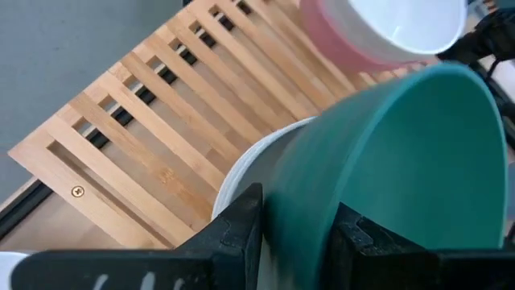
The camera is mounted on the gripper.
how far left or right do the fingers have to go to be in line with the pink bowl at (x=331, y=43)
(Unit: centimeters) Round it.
Probably 5 cm to the right.
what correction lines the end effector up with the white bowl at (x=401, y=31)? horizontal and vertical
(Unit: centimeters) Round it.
13 cm to the right and 8 cm up in the gripper's frame.
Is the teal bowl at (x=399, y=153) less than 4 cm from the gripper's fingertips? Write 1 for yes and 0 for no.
0
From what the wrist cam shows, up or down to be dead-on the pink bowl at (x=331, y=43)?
Shift up.
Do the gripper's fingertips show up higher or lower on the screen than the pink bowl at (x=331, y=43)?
In the picture, the gripper's fingertips appear lower than the pink bowl at (x=331, y=43).
